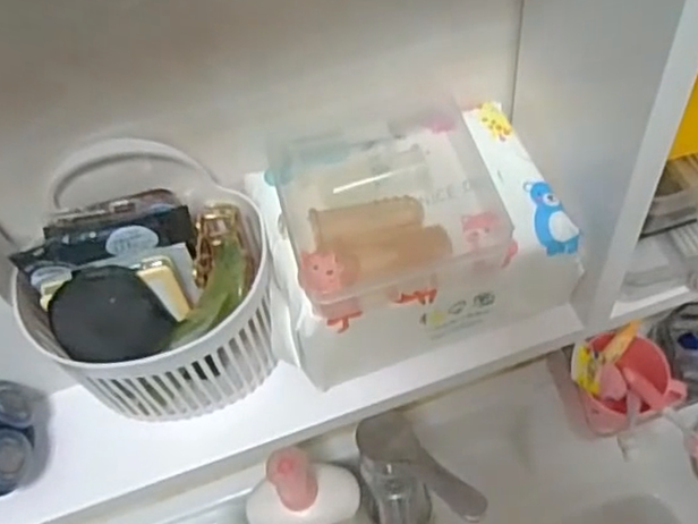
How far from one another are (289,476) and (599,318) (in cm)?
28.2

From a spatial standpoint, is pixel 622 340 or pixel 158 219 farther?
pixel 622 340

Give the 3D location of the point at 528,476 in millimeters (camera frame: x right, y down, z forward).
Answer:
(178, 212, 710)

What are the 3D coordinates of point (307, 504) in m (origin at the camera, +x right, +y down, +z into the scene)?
(-0.033, 0.198, 0.600)

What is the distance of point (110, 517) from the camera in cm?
65.1

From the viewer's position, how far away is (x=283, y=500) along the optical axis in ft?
1.96

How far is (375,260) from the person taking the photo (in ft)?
1.11

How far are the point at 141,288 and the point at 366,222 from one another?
0.11 m

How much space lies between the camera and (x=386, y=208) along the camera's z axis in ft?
1.12

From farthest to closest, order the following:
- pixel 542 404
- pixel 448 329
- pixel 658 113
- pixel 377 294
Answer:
pixel 542 404
pixel 448 329
pixel 377 294
pixel 658 113

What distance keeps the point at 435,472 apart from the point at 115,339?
0.27 m

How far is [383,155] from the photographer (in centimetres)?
36.9

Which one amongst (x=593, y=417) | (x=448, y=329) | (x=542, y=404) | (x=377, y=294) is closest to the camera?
(x=377, y=294)

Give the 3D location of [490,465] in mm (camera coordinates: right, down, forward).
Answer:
(140, 201, 713)

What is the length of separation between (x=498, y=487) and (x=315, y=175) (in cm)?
47.1

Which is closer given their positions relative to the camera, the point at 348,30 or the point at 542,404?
the point at 348,30

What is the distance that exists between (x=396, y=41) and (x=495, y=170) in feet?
0.27

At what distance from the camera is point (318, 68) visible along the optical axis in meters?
0.38

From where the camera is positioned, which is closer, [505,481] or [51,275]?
[51,275]

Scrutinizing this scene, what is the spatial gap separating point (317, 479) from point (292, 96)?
0.35m

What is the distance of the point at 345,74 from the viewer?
377mm

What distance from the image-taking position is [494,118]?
0.39m

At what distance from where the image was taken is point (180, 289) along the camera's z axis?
364mm
